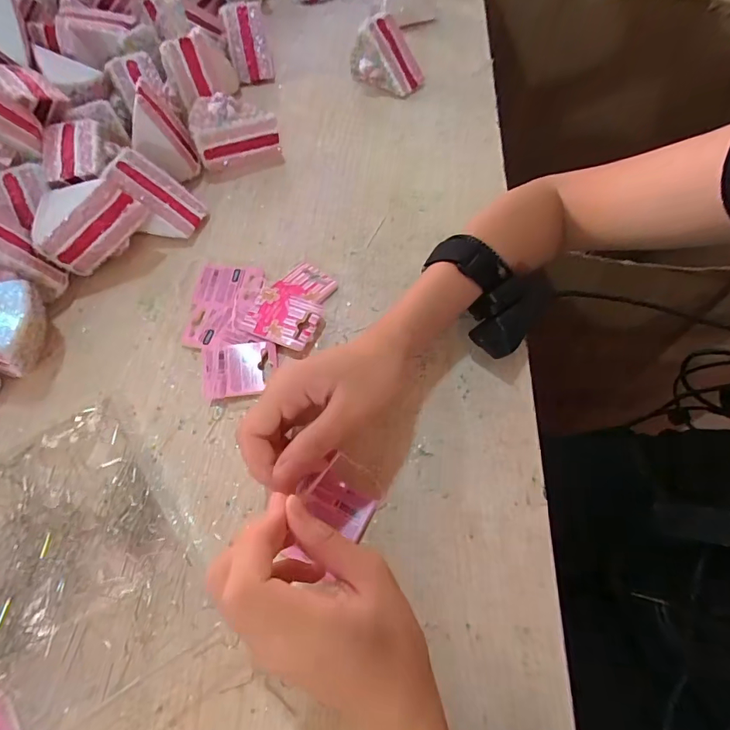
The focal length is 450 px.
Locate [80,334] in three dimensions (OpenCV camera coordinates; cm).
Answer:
(-24.8, -2.7, 39.0)

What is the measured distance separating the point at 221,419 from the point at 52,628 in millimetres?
158

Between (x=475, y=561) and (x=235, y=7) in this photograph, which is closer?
(x=475, y=561)

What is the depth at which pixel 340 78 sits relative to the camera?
1.890 ft

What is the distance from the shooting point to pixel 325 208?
0.462 meters

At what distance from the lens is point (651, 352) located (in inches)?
24.05

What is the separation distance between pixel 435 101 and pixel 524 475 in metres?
0.464

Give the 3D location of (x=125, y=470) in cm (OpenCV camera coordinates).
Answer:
(-17.3, 7.6, 32.2)

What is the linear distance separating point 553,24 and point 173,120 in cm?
74.9

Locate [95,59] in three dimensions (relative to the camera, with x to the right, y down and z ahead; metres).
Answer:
(-0.315, -0.358, 0.523)

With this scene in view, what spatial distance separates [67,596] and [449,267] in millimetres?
334

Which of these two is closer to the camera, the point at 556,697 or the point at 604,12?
the point at 556,697

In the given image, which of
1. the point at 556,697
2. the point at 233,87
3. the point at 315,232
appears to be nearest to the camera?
the point at 556,697

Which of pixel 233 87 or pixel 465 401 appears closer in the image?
pixel 465 401

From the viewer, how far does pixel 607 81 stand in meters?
0.890

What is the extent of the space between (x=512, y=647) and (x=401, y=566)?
0.076 m

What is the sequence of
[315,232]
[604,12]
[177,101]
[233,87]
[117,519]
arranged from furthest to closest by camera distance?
[604,12] > [233,87] > [177,101] > [315,232] > [117,519]

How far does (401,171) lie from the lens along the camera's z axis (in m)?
0.488

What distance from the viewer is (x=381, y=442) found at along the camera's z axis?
1.079ft

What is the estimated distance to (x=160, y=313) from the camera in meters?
0.396

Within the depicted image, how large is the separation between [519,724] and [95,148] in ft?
1.812

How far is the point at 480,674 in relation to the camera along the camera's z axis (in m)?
0.256

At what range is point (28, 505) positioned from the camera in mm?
306
